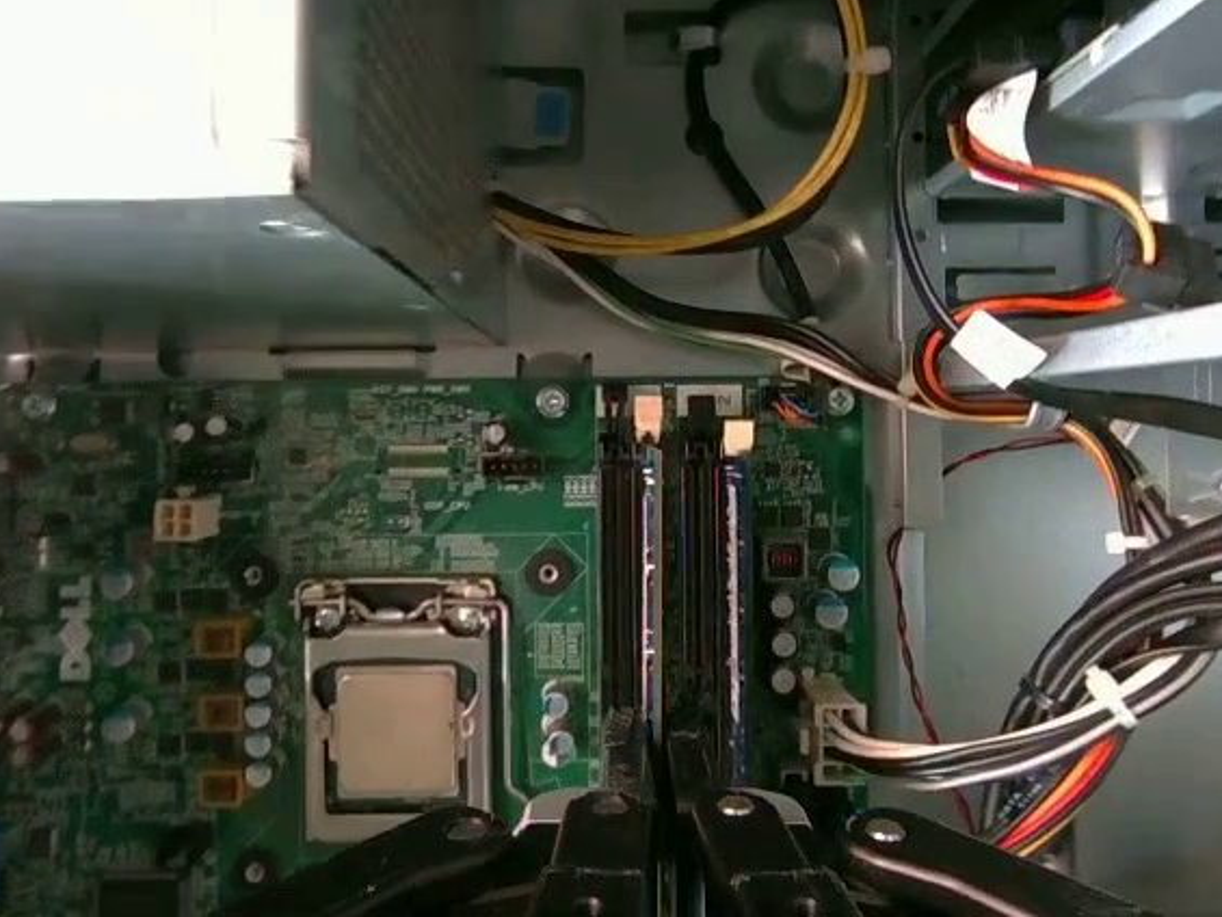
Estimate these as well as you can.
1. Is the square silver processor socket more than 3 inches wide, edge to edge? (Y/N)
N
